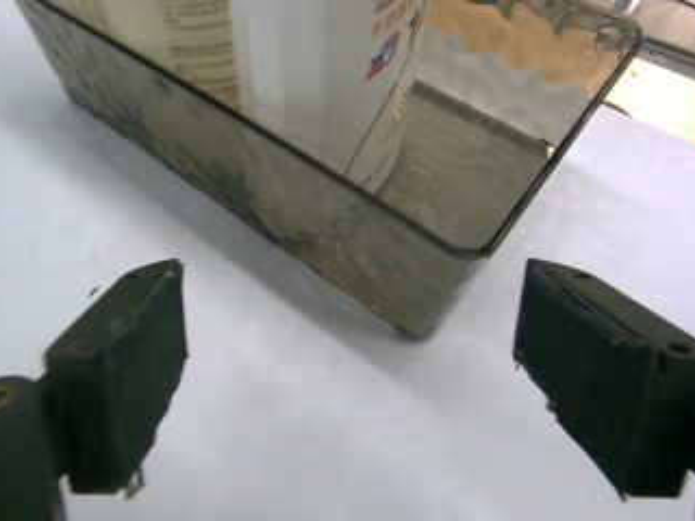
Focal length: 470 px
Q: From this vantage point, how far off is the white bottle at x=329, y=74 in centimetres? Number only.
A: 15.1
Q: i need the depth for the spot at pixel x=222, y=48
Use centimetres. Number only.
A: 18.1
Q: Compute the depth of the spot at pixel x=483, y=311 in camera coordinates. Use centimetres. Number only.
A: 22.2
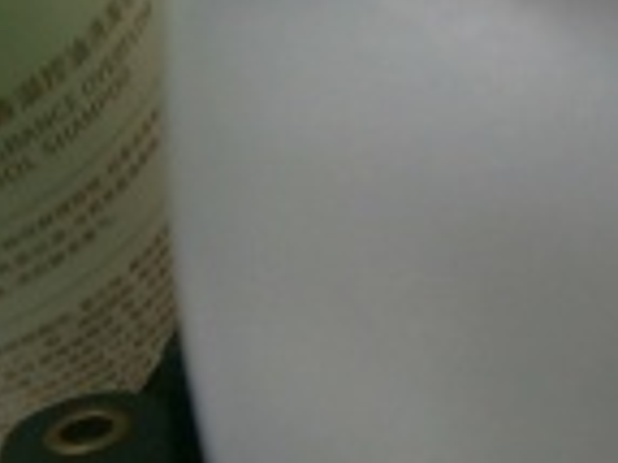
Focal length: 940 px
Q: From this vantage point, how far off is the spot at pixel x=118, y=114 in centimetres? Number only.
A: 11.2
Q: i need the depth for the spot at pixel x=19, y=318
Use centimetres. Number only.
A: 11.9
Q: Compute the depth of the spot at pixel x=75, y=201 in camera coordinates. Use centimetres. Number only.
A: 11.4
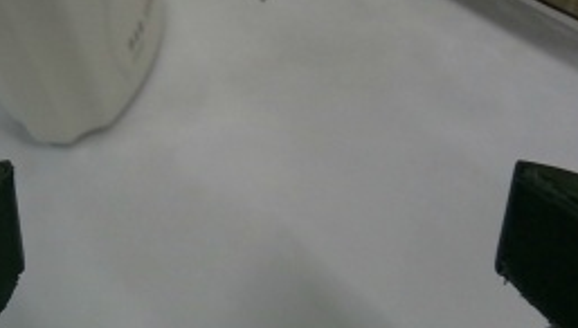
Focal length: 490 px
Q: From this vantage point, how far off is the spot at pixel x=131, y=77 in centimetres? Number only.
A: 17.3
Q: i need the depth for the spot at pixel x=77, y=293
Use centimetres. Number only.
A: 14.5
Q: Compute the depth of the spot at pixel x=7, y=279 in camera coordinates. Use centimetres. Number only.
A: 7.4
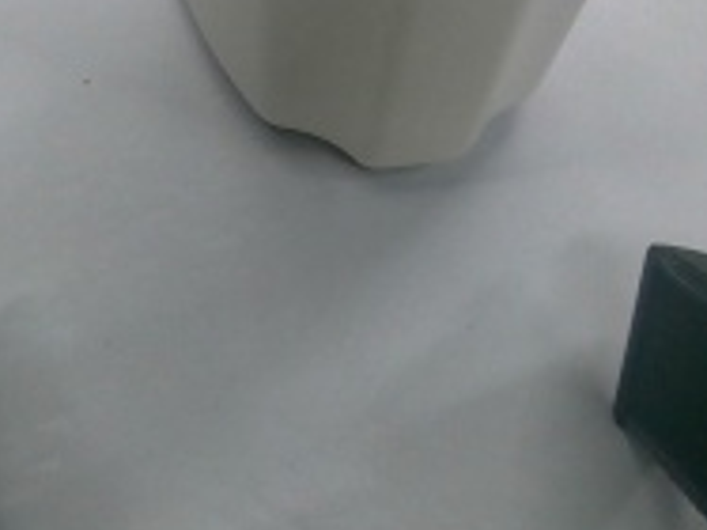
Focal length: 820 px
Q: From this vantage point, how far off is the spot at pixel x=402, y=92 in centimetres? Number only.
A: 10.4
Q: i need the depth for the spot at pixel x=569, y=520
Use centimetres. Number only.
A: 10.3
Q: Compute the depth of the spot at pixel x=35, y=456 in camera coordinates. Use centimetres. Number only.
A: 9.5
